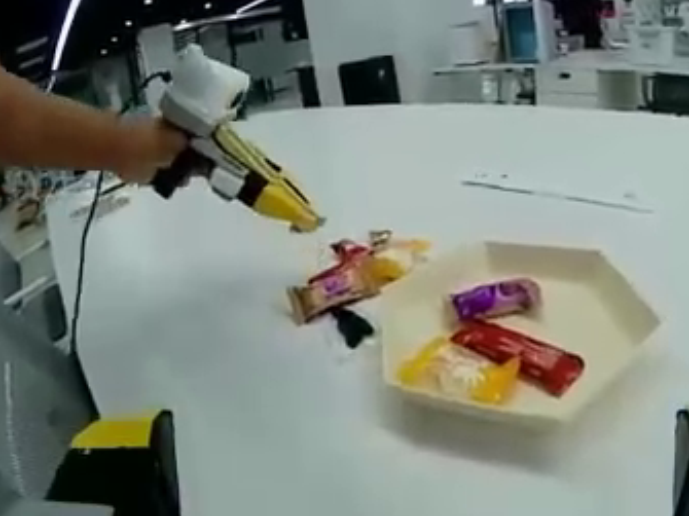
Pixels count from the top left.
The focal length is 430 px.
In this picture, how far from the camera is the point at (472, 68) (feet)?
=> 8.3
What distance is there between the point at (91, 192) and the point at (299, 311) (feet)?
=> 4.0
Which of the two, the point at (91, 192) or the point at (523, 502), is further from the camera?
=> point at (91, 192)
I need to know: is the point at (397, 13) nearer the camera than the point at (97, 60) is? Answer yes or no.
=> Yes
